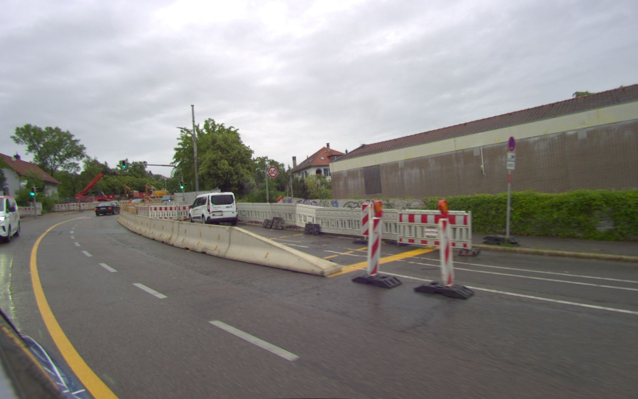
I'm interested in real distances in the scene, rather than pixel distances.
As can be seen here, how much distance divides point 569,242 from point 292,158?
6453 cm

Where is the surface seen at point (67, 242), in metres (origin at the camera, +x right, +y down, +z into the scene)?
(-10.21, 1.79, 13.74)

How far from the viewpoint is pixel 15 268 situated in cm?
836

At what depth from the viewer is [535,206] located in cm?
1017

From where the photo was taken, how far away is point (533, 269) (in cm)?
1023

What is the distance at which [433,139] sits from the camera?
23.8 m

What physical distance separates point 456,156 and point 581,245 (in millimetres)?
13617

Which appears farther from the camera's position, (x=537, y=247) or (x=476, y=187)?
(x=476, y=187)

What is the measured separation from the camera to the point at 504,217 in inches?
425

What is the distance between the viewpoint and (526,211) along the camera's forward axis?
10.4 meters

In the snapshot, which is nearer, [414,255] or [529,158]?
[414,255]

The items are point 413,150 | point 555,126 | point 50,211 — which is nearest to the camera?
point 555,126

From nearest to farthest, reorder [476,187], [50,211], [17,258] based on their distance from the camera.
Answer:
[17,258] → [476,187] → [50,211]

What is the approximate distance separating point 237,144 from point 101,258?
86.9 feet

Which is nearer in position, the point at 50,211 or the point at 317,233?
the point at 317,233

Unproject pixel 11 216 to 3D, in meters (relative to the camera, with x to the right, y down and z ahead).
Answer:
(-13.55, 0.77, 14.85)

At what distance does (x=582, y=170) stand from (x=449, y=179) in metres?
6.60

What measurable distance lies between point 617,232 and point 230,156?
1139 inches

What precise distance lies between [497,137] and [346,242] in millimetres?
13218

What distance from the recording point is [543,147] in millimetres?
17727

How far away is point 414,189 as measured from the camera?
22786 mm

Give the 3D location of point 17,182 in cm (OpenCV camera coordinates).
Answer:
(-3914, -208, 4371)

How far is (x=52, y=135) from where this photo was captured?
235 ft
